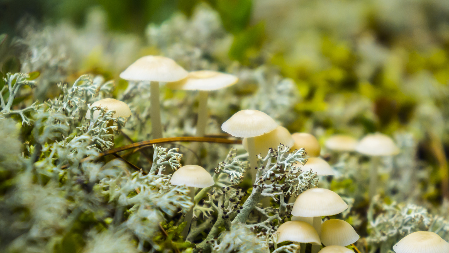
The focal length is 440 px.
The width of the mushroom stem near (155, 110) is three millimetres.
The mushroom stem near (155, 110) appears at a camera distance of one hundred thirty-two millimetres.
